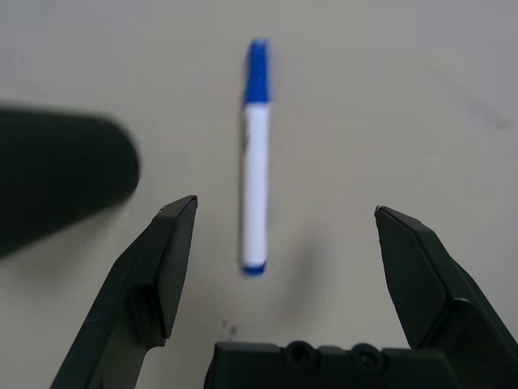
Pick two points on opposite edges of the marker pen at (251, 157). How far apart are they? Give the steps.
Real span ≈ 1.8 cm
Opposite edges: (240, 157), (269, 157)
Span in pixels = 269 - 240 = 29 px
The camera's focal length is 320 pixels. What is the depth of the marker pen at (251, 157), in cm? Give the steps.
Distance = focal length × real span / span in pixels = 320 × 1.8 / 29 = 19.9 cm
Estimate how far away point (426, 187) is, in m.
0.17
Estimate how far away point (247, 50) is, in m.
0.18
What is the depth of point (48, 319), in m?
0.27
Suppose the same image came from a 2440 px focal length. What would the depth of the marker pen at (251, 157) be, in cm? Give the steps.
Distance = focal length × real span / span in pixels = 2440 × 1.8 / 29 = 151.4 cm
